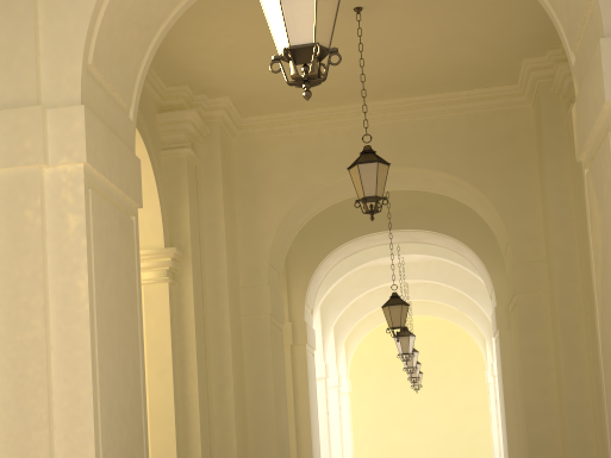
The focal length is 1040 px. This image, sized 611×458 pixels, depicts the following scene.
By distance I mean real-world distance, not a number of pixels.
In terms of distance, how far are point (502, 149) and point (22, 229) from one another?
984 cm

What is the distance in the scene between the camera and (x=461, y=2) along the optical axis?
1289cm

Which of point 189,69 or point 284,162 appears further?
point 284,162

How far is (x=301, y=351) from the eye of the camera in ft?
66.0

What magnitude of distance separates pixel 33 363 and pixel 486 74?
9760 mm

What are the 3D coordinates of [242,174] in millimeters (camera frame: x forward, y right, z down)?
(16277, -982, -831)

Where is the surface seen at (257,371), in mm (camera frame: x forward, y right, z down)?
(15610, -712, 2149)

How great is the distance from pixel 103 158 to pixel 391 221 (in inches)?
509

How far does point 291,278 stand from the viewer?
20.4m

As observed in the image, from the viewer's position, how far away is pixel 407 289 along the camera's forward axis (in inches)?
1303

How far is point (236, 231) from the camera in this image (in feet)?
52.6

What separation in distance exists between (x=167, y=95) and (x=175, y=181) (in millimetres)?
1224

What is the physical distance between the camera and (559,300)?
1430 cm

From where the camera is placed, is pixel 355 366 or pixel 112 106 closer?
pixel 112 106

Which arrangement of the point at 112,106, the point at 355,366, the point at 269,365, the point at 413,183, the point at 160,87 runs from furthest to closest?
1. the point at 355,366
2. the point at 413,183
3. the point at 269,365
4. the point at 160,87
5. the point at 112,106

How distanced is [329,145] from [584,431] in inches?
221

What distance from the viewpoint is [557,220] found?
1453 cm

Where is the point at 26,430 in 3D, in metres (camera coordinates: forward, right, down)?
(7.07, -1.95, 1.40)

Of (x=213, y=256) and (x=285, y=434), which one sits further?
(x=285, y=434)

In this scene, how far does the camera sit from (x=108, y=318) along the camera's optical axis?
7735 mm

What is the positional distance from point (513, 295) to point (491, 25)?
4.04 meters

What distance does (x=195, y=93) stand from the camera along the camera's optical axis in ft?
49.4

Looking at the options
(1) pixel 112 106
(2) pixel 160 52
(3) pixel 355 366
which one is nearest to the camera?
(1) pixel 112 106
